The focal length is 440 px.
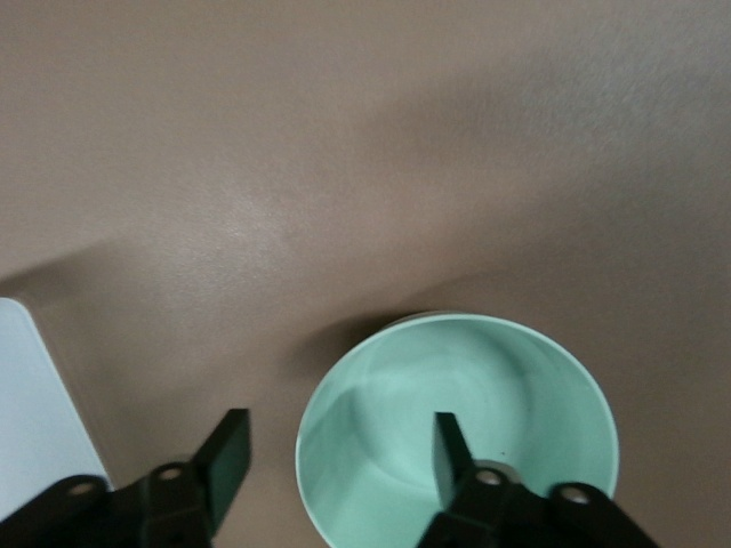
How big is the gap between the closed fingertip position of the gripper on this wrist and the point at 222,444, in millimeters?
49

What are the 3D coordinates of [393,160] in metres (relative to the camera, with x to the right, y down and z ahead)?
(0.010, -0.050, 0.185)

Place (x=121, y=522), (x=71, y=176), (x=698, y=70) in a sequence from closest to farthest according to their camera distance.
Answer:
(x=121, y=522) < (x=698, y=70) < (x=71, y=176)

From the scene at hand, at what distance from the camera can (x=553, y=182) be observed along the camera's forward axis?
183 millimetres

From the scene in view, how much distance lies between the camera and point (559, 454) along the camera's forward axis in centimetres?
18.6

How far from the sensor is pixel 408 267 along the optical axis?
0.635ft

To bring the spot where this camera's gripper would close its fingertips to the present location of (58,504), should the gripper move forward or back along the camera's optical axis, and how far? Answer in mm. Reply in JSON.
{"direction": "back", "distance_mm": 66}

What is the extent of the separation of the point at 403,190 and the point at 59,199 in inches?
6.03

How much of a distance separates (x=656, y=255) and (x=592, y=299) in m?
0.03

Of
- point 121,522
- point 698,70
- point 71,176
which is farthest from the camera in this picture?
point 71,176

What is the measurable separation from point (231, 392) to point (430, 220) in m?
0.12

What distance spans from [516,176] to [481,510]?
13.3 cm

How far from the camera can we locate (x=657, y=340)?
0.639 ft

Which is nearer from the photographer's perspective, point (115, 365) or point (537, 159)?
point (537, 159)

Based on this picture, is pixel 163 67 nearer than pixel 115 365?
Yes

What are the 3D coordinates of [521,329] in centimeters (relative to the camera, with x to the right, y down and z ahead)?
(5.5, 1.8, 15.9)

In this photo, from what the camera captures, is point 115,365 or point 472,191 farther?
point 115,365

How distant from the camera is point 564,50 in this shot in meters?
0.17

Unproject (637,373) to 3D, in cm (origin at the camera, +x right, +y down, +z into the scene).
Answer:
(12.1, 4.3, 19.8)

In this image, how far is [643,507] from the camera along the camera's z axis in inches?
8.34

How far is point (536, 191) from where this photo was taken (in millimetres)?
184

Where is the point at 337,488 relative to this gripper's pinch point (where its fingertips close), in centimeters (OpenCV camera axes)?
(-0.3, 2.9, 2.7)

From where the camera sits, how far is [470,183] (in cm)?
18.5

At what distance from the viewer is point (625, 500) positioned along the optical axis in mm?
212

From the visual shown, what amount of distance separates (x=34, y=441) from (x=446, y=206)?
234 mm

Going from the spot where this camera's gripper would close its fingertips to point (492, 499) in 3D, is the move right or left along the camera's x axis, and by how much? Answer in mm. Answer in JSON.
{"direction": "right", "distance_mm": 39}
